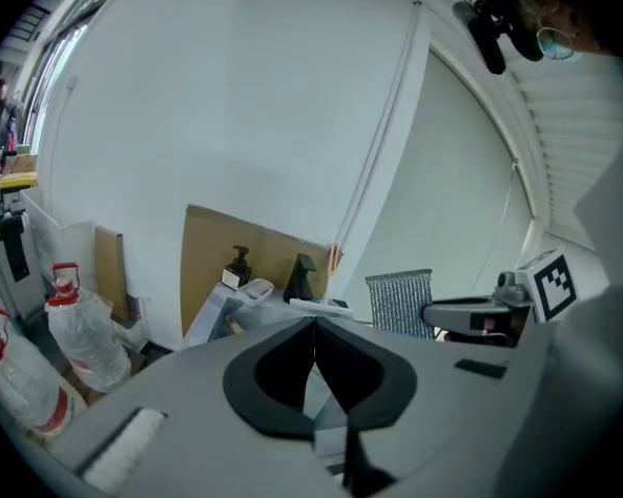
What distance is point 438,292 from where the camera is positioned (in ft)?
2.86

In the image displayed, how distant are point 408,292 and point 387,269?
59.9 cm

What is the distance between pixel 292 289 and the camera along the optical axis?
0.53 metres

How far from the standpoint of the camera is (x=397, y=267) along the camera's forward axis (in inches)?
29.41

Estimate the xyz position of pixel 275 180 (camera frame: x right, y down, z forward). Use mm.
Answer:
(-126, -241, 520)

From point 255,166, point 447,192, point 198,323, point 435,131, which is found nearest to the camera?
point 198,323

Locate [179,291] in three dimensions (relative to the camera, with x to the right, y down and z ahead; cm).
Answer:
(-59.6, 20.0, 58.7)

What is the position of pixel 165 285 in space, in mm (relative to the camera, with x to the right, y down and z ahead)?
(-665, 175, 568)

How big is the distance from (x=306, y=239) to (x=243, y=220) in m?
0.24

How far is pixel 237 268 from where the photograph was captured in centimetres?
48.2

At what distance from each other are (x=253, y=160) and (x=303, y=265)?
1.299 ft

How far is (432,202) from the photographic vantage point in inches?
26.23

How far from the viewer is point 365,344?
0.229 ft

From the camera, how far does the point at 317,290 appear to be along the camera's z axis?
658 mm

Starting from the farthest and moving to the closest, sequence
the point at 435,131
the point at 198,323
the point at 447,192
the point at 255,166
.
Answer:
1. the point at 447,192
2. the point at 435,131
3. the point at 255,166
4. the point at 198,323

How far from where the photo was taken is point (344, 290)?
2.311 ft

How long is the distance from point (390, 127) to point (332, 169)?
310mm

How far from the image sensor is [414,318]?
0.600ft

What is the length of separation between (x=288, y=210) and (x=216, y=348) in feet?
1.76

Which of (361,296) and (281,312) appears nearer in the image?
(281,312)

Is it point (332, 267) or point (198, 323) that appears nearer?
point (198, 323)

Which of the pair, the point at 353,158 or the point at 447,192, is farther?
the point at 447,192

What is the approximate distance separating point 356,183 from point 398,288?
1.600ft
